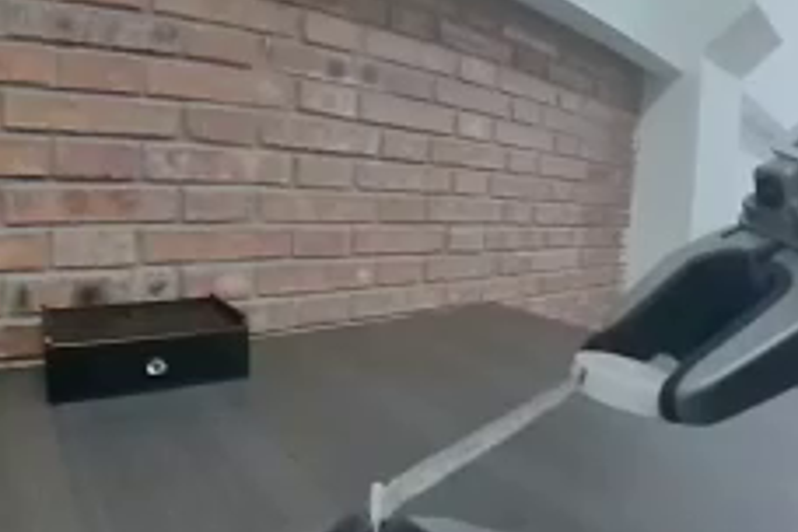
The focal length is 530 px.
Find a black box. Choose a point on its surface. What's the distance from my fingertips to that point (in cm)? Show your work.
Where the fingertips would meet: pixel (410, 509), depth ≈ 11.0 cm
Black box: pixel (141, 348), depth ≈ 58.3 cm
Forward = object depth − fingertip depth = 58.3 − 11.0 = 47.3 cm
Right of the fingertips ≈ -28.0 cm
Down from the fingertips ≈ 4.1 cm
Distance = √(forward² + right² + down²) = √(47.3² + (-28.0)² + 4.1²) = 55.1 cm
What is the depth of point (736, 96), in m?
1.670
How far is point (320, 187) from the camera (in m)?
0.887
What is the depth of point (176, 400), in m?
0.586
